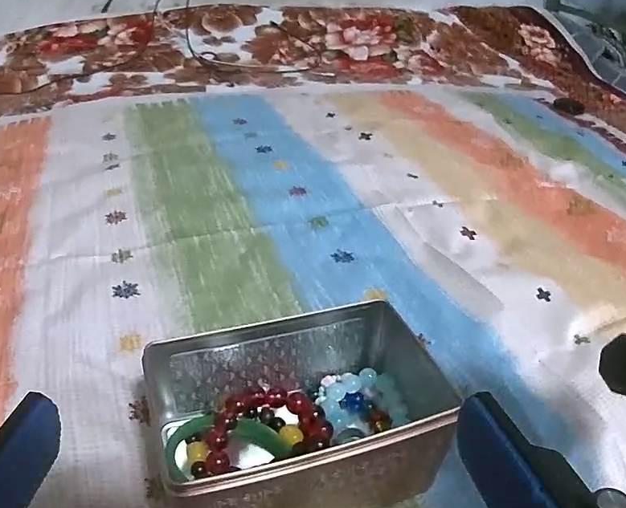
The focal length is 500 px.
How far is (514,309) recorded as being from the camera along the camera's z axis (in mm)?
384

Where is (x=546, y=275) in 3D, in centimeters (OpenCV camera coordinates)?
(22.2, 1.9, 43.2)

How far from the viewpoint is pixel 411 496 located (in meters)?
0.245

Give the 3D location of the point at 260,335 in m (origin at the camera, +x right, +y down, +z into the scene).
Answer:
(-0.028, 0.044, 0.264)

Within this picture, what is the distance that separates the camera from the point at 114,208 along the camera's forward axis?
0.476 metres

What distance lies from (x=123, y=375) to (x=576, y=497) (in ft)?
0.947

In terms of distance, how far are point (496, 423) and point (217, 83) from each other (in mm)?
856

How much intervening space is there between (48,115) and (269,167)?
0.403 metres

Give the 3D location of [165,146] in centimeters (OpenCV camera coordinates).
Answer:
(-18.9, -14.1, 61.2)

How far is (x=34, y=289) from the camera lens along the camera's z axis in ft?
1.180

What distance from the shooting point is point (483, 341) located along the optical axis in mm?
350

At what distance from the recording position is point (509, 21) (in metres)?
1.207

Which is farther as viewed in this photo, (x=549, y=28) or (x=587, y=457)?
(x=549, y=28)

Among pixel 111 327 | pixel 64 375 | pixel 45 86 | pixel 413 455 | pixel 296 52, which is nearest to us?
pixel 413 455

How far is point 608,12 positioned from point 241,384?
72.78 inches

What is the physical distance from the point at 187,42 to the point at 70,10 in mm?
328

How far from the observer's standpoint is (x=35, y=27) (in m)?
0.965

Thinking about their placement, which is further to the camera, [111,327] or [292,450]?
[111,327]

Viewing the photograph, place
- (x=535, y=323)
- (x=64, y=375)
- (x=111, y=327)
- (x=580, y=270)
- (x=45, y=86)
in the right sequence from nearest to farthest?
(x=64, y=375) → (x=111, y=327) → (x=535, y=323) → (x=580, y=270) → (x=45, y=86)

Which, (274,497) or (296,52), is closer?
(274,497)

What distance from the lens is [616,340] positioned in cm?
12.7

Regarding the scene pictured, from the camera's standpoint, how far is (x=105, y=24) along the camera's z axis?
100.1cm

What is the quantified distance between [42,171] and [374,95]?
57.8cm
